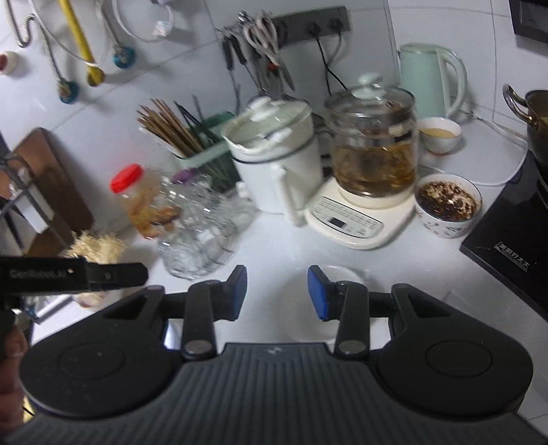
The pale green electric kettle — depth (cm)? Number only. 49.7
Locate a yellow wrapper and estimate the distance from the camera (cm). Not in frame.
Find the white counter. Give the pixel, then the depth in cm. (279, 244), 47.7 cm
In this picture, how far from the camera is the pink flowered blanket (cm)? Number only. Pink flowered blanket not found.
